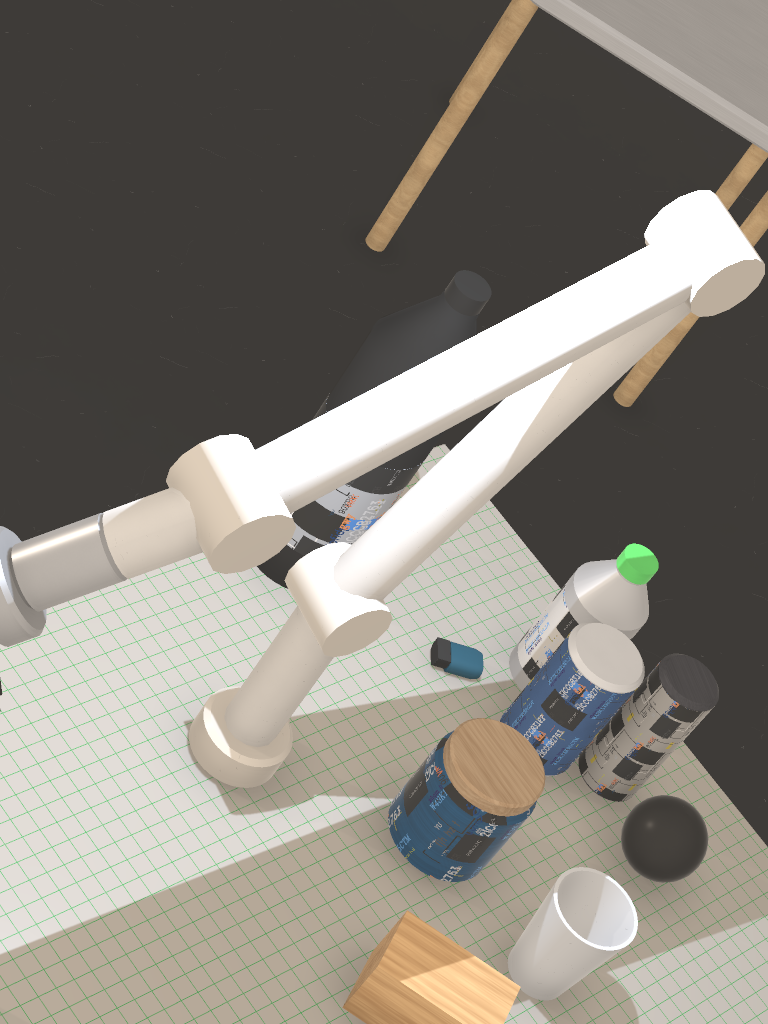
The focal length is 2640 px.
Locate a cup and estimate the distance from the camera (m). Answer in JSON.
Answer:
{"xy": [572, 933], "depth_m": 1.844}

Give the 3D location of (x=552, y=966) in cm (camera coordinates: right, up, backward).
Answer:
(12.0, -32.3, -187.6)

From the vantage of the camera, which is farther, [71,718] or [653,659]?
[653,659]

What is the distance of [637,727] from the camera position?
2015 millimetres

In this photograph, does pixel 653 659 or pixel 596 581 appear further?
pixel 653 659

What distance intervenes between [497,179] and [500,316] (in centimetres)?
28.0

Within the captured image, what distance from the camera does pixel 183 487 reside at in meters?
1.48

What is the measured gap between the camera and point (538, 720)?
6.622 ft

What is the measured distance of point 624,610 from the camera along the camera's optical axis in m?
2.04

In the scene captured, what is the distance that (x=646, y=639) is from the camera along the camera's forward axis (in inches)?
124.24

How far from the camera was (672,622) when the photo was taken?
125.85 inches

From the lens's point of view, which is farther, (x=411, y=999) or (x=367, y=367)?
(x=367, y=367)

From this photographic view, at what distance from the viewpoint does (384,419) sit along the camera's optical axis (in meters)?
1.52

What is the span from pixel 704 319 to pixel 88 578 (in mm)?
2247

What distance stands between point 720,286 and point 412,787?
1.592 feet

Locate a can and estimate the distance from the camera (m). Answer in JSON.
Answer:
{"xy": [576, 693], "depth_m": 1.986}

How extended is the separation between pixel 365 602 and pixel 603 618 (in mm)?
313

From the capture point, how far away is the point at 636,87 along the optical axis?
3934mm

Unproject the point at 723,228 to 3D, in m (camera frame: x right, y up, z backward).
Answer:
(0.210, 0.175, -1.630)
